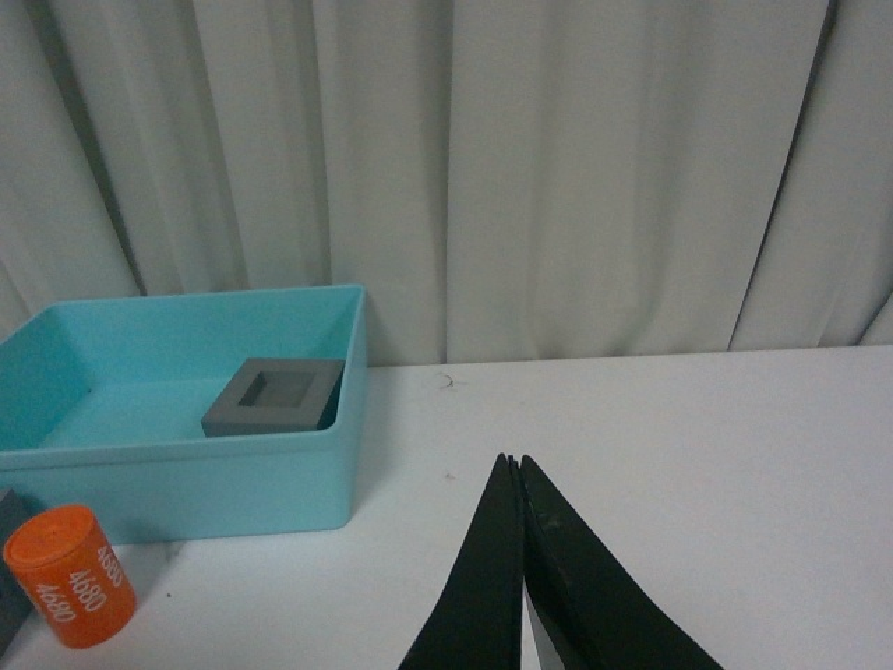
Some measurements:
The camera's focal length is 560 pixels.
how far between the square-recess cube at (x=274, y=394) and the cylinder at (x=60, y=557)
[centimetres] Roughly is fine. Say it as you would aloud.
Eighteen centimetres
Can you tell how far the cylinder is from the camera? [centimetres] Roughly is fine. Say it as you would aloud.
Thirty-one centimetres
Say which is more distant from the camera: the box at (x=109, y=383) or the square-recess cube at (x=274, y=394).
The box
